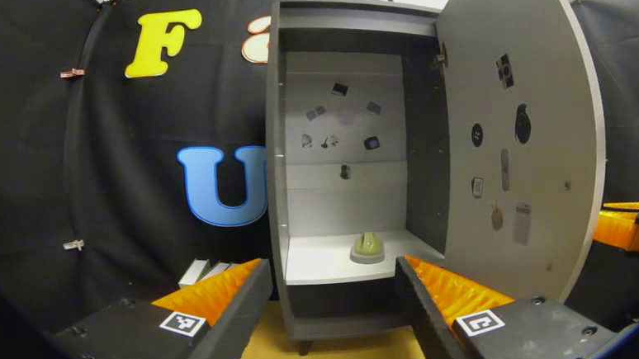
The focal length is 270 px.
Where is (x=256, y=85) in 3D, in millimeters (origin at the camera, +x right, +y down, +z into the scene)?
(-207, -335, 775)

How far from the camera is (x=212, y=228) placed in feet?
2.653

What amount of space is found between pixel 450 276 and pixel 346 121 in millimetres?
655

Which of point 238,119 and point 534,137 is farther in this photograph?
point 238,119

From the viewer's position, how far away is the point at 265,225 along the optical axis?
2.760 ft

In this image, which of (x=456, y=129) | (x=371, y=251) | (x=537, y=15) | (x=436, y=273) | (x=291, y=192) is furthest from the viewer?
(x=291, y=192)

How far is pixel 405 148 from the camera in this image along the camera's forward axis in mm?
753

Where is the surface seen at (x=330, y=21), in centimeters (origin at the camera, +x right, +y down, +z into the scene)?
(1.9, -35.5, 43.9)

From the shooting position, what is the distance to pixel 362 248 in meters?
0.577

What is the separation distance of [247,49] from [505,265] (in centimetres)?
93.6

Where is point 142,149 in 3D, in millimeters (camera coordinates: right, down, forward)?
(-571, -82, 709)

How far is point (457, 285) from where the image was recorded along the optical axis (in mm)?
110

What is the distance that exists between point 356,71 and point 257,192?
0.522 m

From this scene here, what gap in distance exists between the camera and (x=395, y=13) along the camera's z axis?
0.446m

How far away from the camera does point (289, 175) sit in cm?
72.5

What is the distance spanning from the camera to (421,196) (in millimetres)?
652

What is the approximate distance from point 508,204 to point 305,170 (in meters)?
0.525

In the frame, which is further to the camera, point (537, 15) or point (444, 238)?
point (444, 238)

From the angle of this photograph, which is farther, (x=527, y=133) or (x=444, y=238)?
(x=444, y=238)

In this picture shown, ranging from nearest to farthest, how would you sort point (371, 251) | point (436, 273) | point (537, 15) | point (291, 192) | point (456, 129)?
point (436, 273), point (537, 15), point (456, 129), point (371, 251), point (291, 192)

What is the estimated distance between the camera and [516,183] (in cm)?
29.6

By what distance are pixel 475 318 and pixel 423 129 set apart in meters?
0.614

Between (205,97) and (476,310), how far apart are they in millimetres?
862
